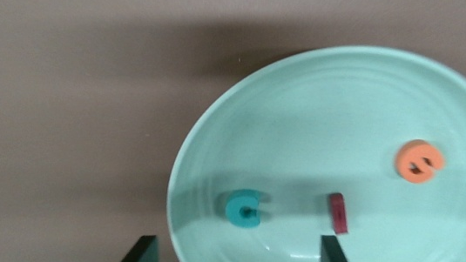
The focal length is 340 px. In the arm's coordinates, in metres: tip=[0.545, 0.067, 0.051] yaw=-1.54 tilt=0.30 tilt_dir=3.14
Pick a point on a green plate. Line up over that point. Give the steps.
Green plate: at (241, 117)
Where the gripper would land: (243, 195)
Offset right in the image ≈ 0.001 m
Offset up in the image ≈ 0.051 m
Image right, in the arm's axes = (cos(yaw), sin(yaw)) = (cos(-1.54), sin(-1.54)) = (0.031, -1.000)
Image up, in the arm's axes = (-sin(yaw), cos(yaw)) = (1.000, 0.031)
Move = offset right × image right + offset up × image up = 0.001 × (0.031, -1.000) + 0.051 × (1.000, 0.031) = (0.051, 0.001) m
Goal = tip + move = (0.545, 0.067) + (0.051, 0.001) = (0.596, 0.068) m
Length of the move = √(0.051² + 0.001²) = 0.051 m
Already lined up (within 0.02 m)? 0.051 ≥ 0.02, so no
